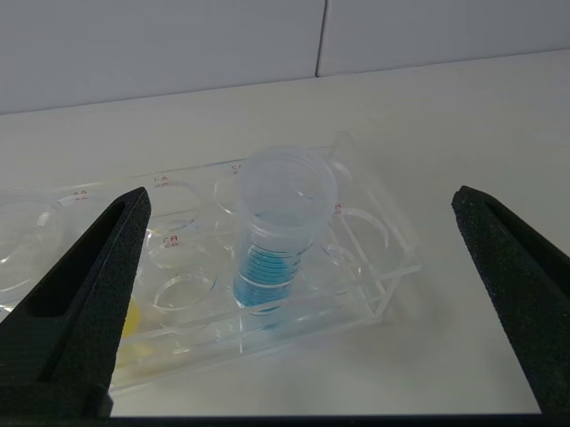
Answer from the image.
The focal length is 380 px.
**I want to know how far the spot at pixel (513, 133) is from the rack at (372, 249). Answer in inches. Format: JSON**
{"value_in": 8.1}

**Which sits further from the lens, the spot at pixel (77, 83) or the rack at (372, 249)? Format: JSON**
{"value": "spot at pixel (77, 83)"}

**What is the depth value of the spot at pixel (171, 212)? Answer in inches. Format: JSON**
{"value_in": 10.4}

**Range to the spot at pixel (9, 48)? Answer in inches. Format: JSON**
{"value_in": 11.2}

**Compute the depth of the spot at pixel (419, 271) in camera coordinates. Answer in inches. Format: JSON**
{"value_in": 9.7}

